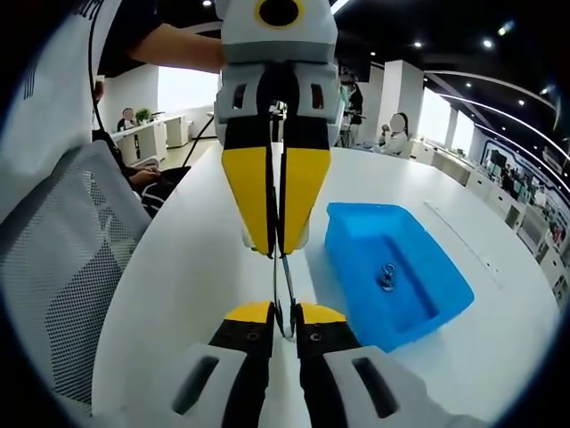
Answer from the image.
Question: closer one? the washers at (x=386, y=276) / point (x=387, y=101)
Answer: The washers at (x=386, y=276), it seems.

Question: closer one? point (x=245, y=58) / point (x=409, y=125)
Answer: Point (x=245, y=58), it seems.

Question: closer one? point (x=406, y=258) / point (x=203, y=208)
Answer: Point (x=406, y=258), it seems.

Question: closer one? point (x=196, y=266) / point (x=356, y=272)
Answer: Point (x=356, y=272), it seems.

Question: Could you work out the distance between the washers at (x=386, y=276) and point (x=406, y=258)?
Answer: About 52 mm apart.

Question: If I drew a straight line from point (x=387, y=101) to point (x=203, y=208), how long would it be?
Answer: Estimated: 4467 mm.

